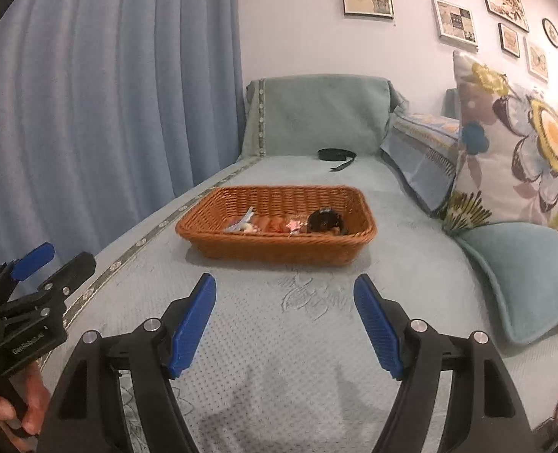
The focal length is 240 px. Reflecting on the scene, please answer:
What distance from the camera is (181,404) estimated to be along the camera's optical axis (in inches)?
6.20

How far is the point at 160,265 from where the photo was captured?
1.171ft

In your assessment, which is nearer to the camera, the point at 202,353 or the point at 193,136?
the point at 202,353

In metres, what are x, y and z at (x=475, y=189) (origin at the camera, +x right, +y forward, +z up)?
(0.354, 0.311, 0.064)

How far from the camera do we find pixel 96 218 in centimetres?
49.3

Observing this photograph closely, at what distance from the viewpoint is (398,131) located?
867 millimetres

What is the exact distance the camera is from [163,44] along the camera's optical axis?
1.887ft

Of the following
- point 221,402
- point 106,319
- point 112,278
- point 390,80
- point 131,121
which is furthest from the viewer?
point 390,80

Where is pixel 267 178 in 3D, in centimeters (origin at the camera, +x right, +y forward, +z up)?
(-3.7, 76.9, 16.0)

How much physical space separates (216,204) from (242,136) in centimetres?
94.5

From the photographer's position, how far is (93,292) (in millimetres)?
294

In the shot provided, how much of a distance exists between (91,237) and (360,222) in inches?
24.93

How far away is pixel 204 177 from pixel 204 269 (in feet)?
2.411

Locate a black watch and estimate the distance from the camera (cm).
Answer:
[326, 220], 36.2 cm

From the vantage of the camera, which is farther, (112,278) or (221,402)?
(112,278)

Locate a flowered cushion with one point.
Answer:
(516, 144)

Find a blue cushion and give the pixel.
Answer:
[528, 278]

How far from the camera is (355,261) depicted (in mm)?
333

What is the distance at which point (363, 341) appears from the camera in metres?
0.211

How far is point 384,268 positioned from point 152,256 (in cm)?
39.1
